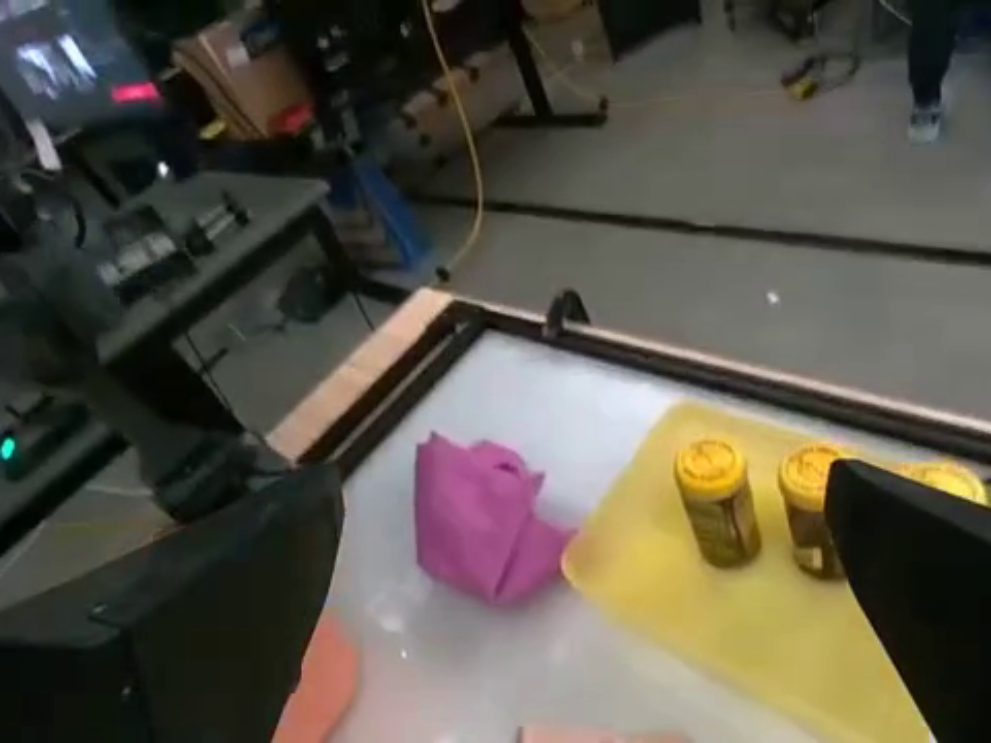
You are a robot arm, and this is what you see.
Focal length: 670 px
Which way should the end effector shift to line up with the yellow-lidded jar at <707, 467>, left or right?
Right.
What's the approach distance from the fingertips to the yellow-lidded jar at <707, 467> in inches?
12.6 in.
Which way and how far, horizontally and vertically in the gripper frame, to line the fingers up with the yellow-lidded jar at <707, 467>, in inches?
4.5 in to the right / 6.7 in down.
